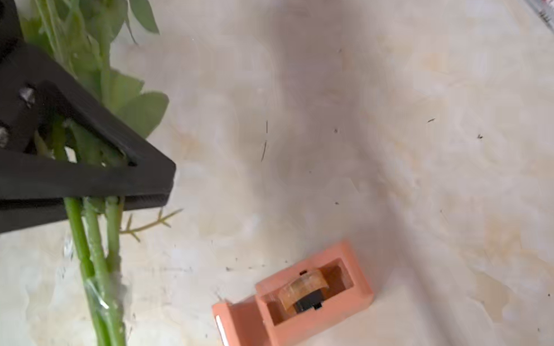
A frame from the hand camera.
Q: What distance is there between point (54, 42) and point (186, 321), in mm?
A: 235 millimeters
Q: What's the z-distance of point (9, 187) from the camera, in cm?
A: 14.7 centimeters
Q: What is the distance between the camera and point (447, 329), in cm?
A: 29.4 centimeters
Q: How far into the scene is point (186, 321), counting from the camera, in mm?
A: 331 millimeters
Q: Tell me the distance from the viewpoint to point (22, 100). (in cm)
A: 15.9 centimeters
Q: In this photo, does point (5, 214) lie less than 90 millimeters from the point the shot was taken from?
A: no
